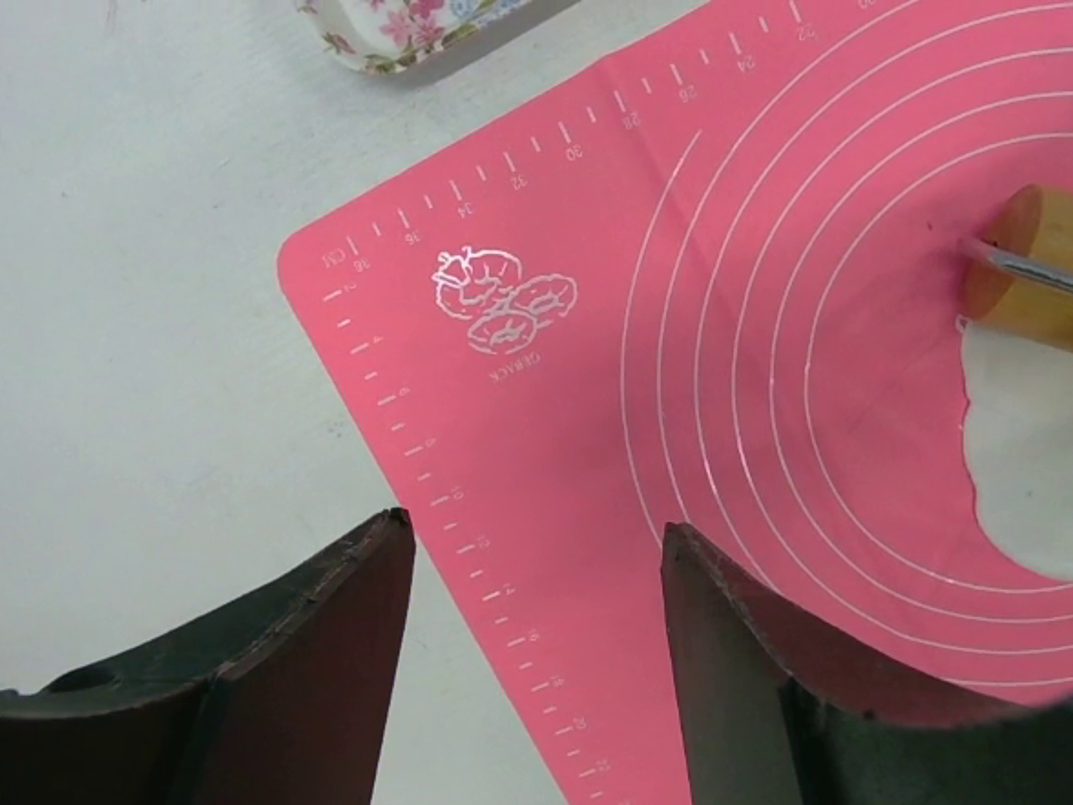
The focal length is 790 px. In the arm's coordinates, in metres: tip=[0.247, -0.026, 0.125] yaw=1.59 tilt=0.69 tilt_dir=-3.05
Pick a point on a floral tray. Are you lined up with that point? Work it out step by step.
Floral tray: pixel (373, 50)
Where the gripper would land if lowered vertically: (569, 428)
Gap right in the picture ≈ -0.061 m
Gap up in the picture ≈ 0.117 m
Picture right, in the arm's axes = (cos(yaw), sin(yaw)) = (cos(1.59), sin(1.59)) = (-0.019, 1.000)
Picture up, in the arm's axes = (-sin(yaw), cos(yaw)) = (-1.000, -0.019)
Move = gap right · picture right + gap up · picture up = -0.061 · (-0.019, 1.000) + 0.117 · (-1.000, -0.019) = (-0.116, -0.063) m
Goal = tip + move = (0.247, -0.026) + (-0.116, -0.063) = (0.131, -0.089) m
Length of the move = √((-0.116)² + (-0.063)²) = 0.132 m
Lined up (within 0.02 m)? 0.132 ≥ 0.02, so no
